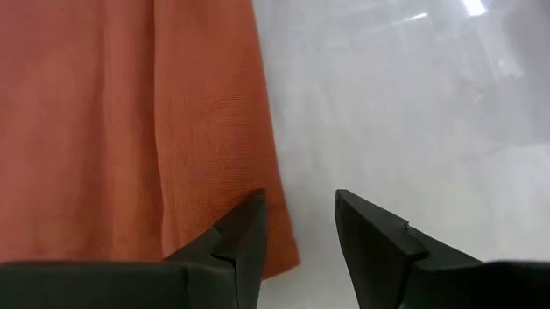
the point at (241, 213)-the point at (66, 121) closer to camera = point at (241, 213)
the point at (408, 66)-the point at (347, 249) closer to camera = point at (347, 249)
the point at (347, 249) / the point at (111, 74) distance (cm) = 13
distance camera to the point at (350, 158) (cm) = 13
